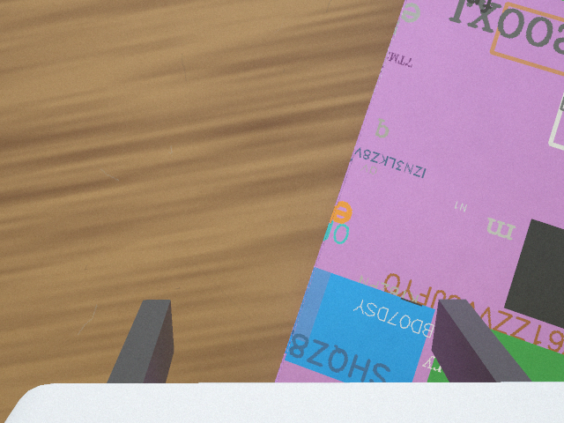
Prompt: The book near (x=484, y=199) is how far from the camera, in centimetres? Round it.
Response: Roughly 13 centimetres

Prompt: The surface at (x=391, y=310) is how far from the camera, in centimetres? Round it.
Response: Roughly 13 centimetres

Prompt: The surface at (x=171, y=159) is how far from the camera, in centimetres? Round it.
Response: Roughly 15 centimetres

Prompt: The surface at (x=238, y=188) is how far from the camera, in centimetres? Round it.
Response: Roughly 15 centimetres

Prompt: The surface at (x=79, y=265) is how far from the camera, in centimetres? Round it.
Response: Roughly 14 centimetres

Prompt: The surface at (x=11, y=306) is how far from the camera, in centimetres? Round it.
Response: Roughly 14 centimetres

